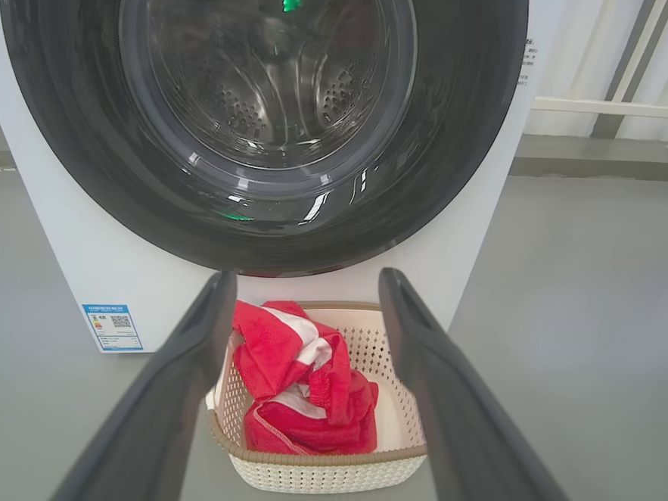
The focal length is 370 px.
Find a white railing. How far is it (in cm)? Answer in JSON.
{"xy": [570, 102], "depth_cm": 141.6}
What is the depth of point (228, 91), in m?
0.44
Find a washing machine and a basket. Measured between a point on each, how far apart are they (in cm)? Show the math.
Washing machine: at (261, 106), depth ≈ 44.8 cm
Basket: at (281, 473), depth ≈ 41.5 cm
Difference in the image plane ≈ 42.8 cm
Depth difference = 44.8 - 41.5 = 3.3 cm
Straight-line distance = √(difference in the image plane² + depth difference²) = √(42.8² + 3.3²) = 42.9 cm
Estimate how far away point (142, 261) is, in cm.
52.5
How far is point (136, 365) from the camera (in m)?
0.65
